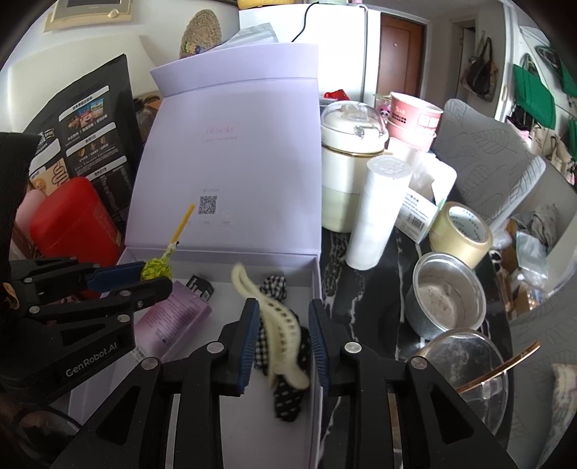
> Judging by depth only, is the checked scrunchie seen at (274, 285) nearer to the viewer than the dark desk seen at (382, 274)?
yes
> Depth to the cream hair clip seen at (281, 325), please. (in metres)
0.183 metres
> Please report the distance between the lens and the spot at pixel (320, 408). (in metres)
0.116 metres
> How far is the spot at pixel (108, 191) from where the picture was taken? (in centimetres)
21.8 centimetres
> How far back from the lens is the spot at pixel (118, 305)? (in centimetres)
9.2 centimetres
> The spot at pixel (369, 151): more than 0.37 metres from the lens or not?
no
